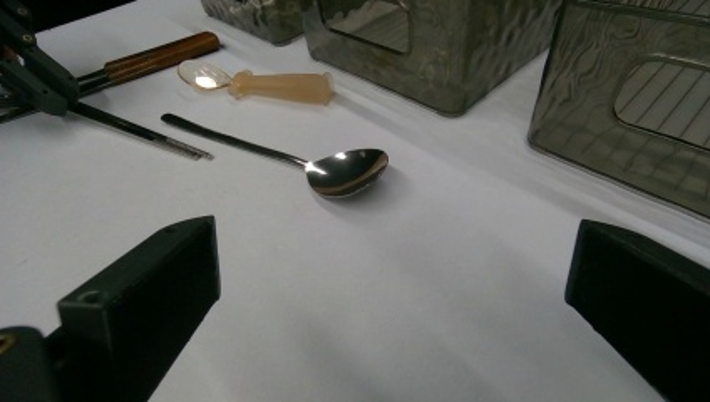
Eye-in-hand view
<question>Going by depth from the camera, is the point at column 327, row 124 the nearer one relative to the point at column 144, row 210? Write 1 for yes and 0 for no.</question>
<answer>0</answer>
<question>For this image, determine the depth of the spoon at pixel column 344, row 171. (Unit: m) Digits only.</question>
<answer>0.185</answer>
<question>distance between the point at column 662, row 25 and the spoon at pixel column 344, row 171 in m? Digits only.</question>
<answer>0.137</answer>
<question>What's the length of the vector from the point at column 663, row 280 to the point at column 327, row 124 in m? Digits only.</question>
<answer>0.195</answer>
